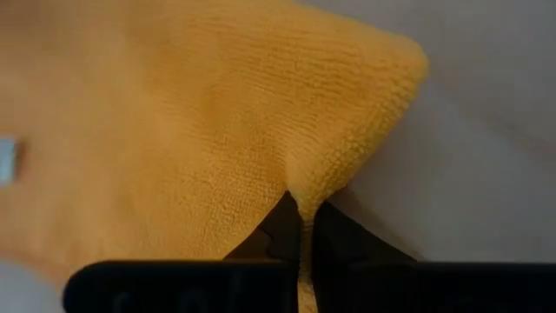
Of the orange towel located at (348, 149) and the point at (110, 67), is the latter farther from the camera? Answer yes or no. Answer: yes
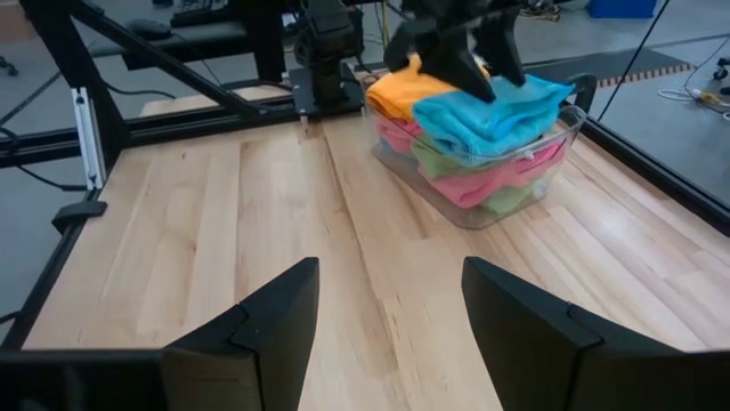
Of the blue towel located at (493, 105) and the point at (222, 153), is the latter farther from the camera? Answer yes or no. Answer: yes
